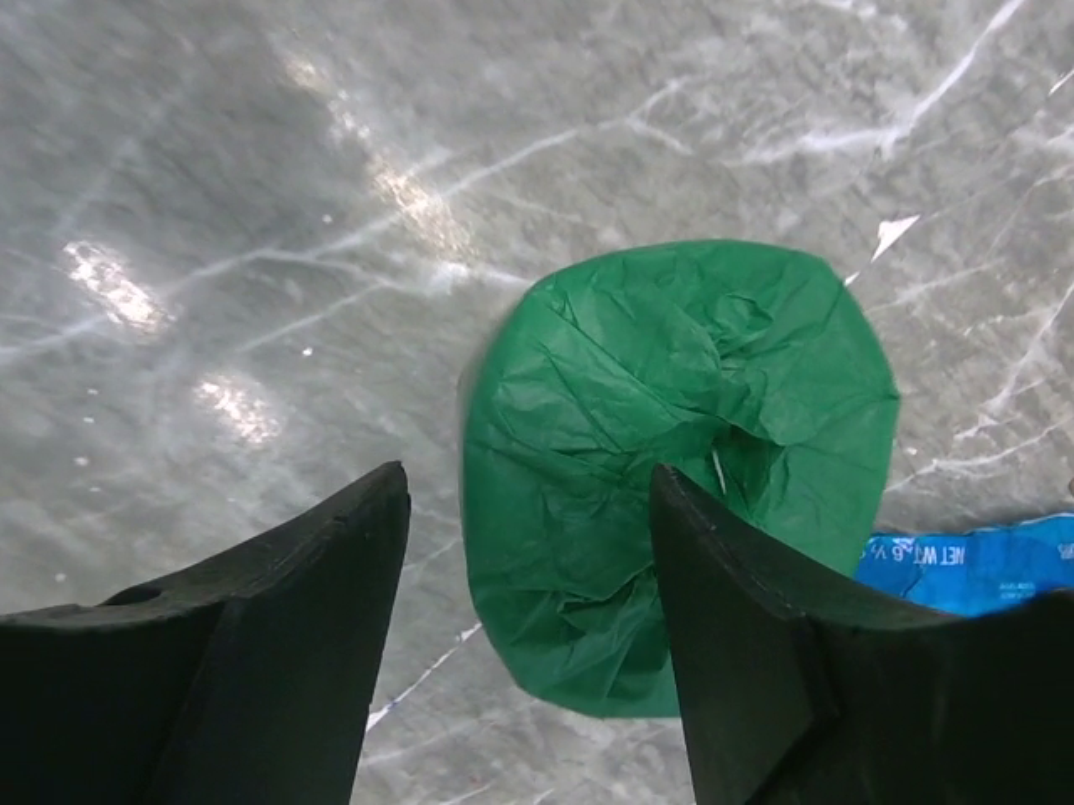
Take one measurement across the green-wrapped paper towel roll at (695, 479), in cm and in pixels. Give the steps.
Physical span ~ 10.5 cm
Opposite edges: (462, 479), (885, 479)
Span in pixels = 885 - 462 = 423 px
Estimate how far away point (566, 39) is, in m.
0.250
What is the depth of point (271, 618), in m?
0.078
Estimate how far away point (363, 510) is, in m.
0.114
